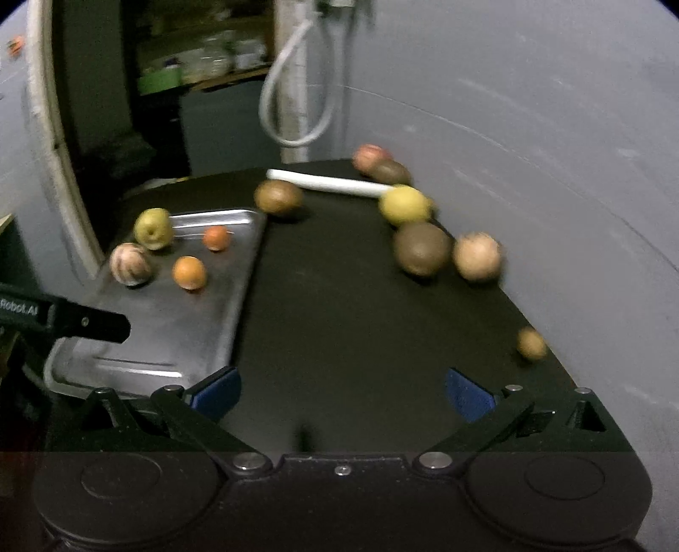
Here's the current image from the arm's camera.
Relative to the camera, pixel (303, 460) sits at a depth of 6 cm.
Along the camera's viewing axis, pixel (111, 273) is 32 cm out.
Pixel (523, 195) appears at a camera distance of 27 cm.
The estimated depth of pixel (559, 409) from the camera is 7 cm.
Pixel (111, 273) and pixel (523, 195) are 48 cm apart.
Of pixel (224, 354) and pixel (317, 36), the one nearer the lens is pixel (224, 354).
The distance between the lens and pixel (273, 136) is 67 cm.
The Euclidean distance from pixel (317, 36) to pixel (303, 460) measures 87 cm.
